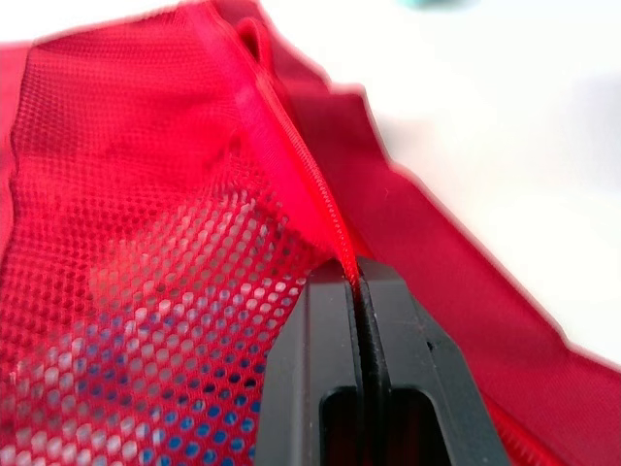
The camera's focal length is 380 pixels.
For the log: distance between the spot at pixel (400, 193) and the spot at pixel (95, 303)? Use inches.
4.2in.
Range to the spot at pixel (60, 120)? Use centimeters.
16.1cm.
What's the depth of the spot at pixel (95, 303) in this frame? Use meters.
0.107m.
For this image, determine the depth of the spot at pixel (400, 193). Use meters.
0.144m.
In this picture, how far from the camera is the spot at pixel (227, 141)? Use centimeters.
14.1cm.
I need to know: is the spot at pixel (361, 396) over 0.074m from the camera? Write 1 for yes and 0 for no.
0
